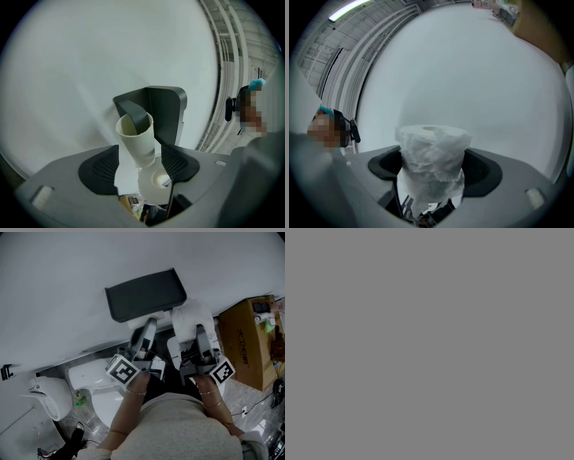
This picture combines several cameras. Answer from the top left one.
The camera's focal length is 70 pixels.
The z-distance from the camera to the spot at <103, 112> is 138 mm.
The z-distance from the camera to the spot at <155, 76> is 170 mm.
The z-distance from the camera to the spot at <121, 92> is 143 mm.
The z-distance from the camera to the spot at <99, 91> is 119 mm.
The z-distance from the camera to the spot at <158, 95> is 132 mm.
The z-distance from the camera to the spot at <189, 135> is 569 mm.
